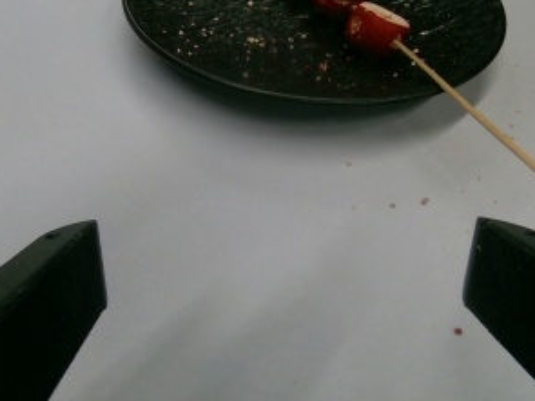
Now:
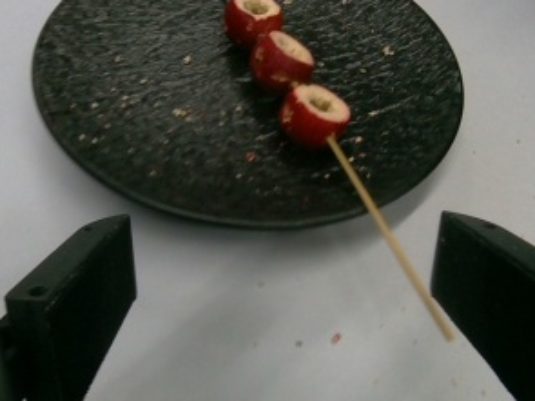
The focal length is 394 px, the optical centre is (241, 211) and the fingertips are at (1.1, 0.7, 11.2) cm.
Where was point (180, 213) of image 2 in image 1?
[280, 96]
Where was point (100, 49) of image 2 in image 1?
out of view
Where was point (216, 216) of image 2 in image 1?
[309, 97]
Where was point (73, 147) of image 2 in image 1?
[173, 55]
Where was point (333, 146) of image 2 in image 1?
[401, 46]
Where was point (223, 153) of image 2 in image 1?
[299, 65]
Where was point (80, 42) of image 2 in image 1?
out of view
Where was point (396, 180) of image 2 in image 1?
[459, 72]
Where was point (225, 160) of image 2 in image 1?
[303, 69]
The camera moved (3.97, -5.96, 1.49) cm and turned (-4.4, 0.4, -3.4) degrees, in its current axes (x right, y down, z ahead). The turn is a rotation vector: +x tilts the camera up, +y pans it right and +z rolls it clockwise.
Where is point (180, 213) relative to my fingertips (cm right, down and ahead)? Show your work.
Match in image 1: (280, 96)
Lens distortion: small
Corrected for the turn = (280, 96) rotated by (4.4, -0.4, 3.4) degrees = (286, 65)
Disparity in y = 65 - 213 = -148 px
Pixels from centre = 65 - 211 = -146 px
Depth = (focal length * move down - pixels from centre * move ahead) / disparity = (394 * (-5.96) - (-146) * 1.49) / (-148) = (-2348.24 - (-217.54)) / (-148) = -2130.7 / (-148) = 14.4 cm
Right of the camera = (x - centre x) * depth / focal length = (180 - 241) * 14.4 / 394 = -2.2 cm
Down from the camera = (y - centre y) * depth / focal length = (213 - 211) * 14.4 / 394 = 0.1 cm
From the fingertips = (right, down, depth) - fingertips = (-2.2, 0.1, 14.4) - (1.1, 0.7, 11.2) = (-3.3, -0.6, 3.2) cm
If I closed now, would that point be between the fingertips? no
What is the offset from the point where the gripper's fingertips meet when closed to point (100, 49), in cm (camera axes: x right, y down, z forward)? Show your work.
Match in image 1: out of view, so can't triangulate
Depth ≈ 19.6 cm
Right of the camera = (x - centre x) * depth / focal length = (100 - 241) * 19.6 / 394 = -7.0 cm
Down from the camera = (y - centre y) * depth / focal length = (49 - 211) * 19.6 / 394 = -8.1 cm
From the fingertips = (right, down, depth) - fingertips = (-7.0, -8.1, 19.6) - (1.1, 0.7, 11.2) = (-8.1, -8.8, 8.4) cm
If I closed now, would that point be between the fingertips? no
